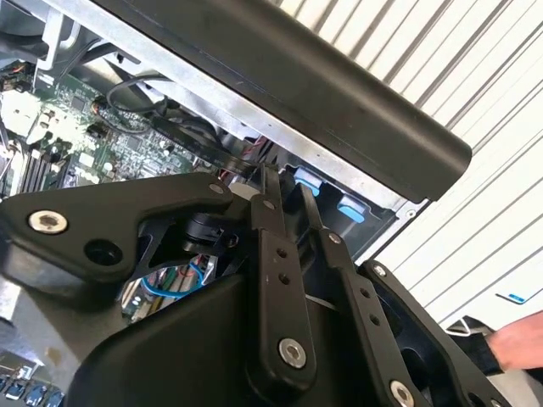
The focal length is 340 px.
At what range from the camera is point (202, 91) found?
155 millimetres

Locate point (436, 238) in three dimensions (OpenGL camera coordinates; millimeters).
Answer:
(192, -42, -386)

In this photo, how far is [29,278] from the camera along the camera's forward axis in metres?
0.064

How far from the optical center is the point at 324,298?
10.7 cm

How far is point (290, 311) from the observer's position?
76 millimetres

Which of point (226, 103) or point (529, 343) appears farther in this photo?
point (529, 343)

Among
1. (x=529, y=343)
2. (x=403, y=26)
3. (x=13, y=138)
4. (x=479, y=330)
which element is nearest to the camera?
(x=403, y=26)

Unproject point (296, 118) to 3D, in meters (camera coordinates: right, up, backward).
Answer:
(0.012, 0.039, -0.157)

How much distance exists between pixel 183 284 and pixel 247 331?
0.967 ft

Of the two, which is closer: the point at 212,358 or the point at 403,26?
the point at 212,358

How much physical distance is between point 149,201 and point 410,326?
0.285ft

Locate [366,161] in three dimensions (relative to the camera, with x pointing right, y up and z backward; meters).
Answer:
(0.047, 0.020, -0.167)

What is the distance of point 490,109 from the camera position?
1.008ft

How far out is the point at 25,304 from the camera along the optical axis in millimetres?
64

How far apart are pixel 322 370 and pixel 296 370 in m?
0.014

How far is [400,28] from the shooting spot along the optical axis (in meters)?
0.275

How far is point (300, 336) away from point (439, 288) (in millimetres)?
419

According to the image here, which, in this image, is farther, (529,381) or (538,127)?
(529,381)

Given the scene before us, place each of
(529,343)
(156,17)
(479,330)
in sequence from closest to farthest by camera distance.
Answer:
(156,17)
(529,343)
(479,330)

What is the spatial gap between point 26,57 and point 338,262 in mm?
200

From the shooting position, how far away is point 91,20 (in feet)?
0.466

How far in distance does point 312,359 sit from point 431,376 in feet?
0.160

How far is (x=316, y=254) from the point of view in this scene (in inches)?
4.87
